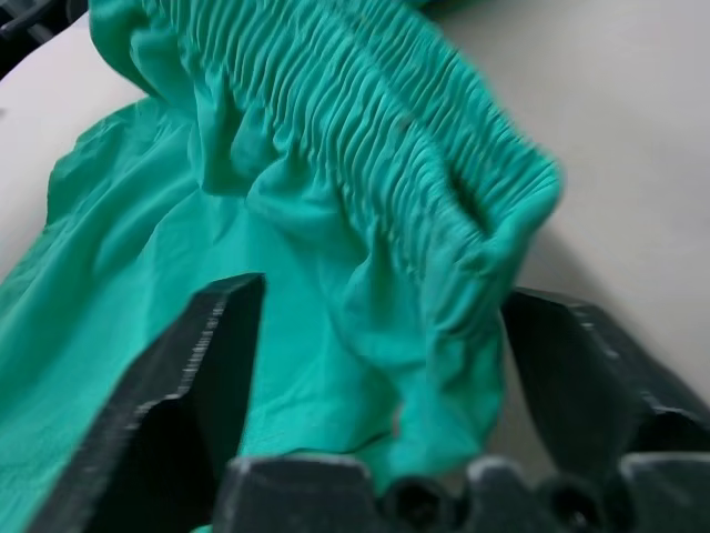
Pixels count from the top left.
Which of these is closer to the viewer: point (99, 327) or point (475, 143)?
point (475, 143)
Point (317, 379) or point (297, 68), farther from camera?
point (317, 379)
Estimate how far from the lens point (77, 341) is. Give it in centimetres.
roughly 21.3 centimeters
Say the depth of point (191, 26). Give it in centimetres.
roughly 12.9 centimeters
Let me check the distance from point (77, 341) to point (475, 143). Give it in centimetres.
roughly 21.4 centimeters
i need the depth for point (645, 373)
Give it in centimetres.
roughly 6.3 centimeters
